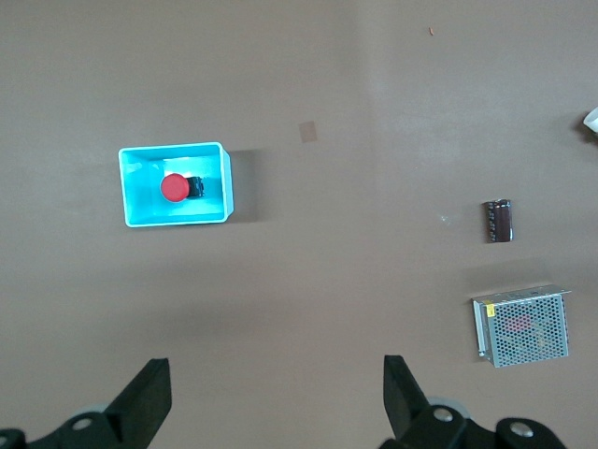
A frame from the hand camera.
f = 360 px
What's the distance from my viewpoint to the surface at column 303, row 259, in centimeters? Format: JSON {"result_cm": 56.8}
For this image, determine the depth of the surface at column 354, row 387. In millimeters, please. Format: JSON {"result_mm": 586}
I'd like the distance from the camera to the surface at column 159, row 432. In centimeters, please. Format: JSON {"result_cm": 60.7}
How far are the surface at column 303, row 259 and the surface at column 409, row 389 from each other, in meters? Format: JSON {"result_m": 0.449}
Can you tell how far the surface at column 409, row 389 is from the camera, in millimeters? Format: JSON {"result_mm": 120}
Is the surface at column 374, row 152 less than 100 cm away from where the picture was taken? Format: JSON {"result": true}
